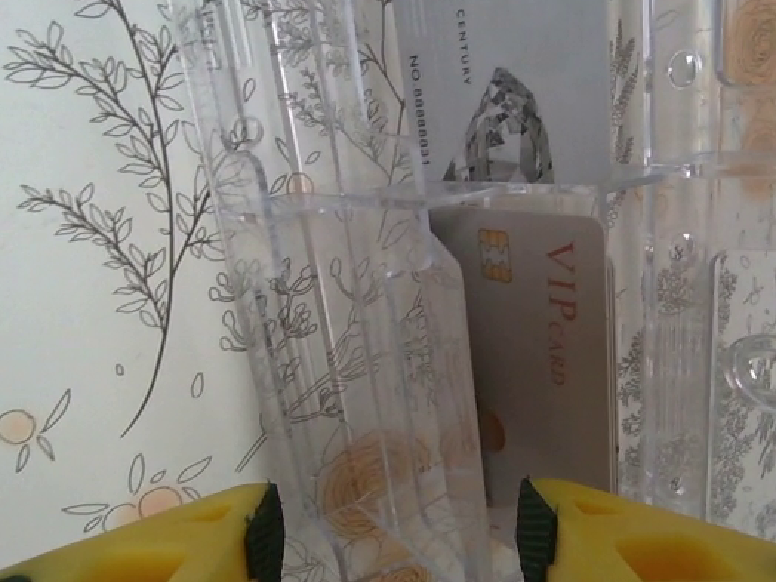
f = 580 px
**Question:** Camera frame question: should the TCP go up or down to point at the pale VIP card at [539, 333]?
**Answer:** Up

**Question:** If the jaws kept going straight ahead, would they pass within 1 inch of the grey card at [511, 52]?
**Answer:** No

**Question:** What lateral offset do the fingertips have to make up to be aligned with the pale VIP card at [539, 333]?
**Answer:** Right 1.1 inches

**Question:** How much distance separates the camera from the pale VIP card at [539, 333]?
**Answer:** 4.7 inches

